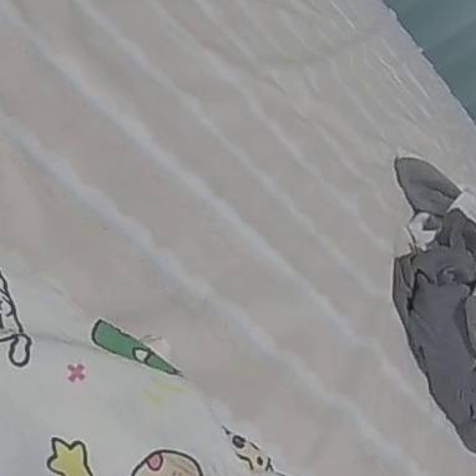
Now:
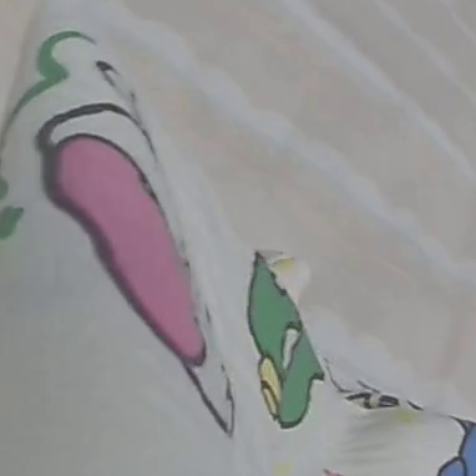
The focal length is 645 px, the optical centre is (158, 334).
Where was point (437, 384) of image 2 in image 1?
[300, 468]
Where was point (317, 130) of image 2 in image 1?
[228, 293]
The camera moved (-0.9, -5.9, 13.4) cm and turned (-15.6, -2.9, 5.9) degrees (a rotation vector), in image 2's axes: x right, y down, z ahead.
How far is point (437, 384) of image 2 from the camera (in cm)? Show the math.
Same point in image 1: (300, 468)
Lens distortion: too large to triangulate
Depth by eye ~ 28.0 cm
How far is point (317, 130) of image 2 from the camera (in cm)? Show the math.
Same point in image 1: (228, 293)
Lens distortion: too large to triangulate
Depth by eye ~ 26.4 cm
